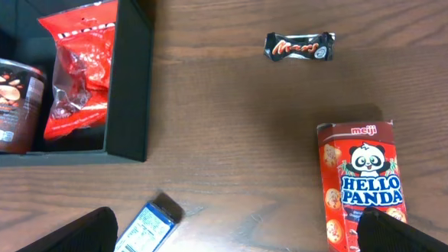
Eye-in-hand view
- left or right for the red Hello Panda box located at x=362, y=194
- The red Hello Panda box located at x=362, y=194? right.
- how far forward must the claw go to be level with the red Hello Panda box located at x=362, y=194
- 0.114 meters or so.
